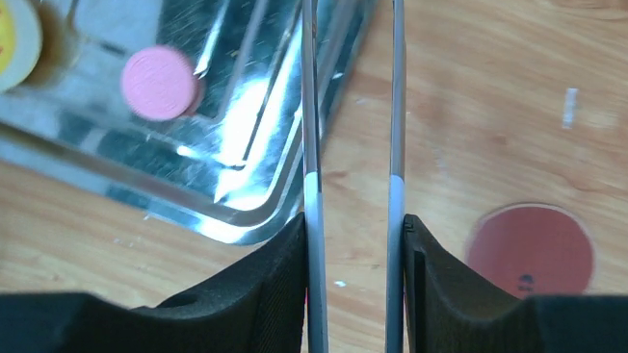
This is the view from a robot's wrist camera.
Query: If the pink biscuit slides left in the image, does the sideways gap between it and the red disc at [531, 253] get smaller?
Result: No
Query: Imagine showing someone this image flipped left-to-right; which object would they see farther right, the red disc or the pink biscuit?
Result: The pink biscuit
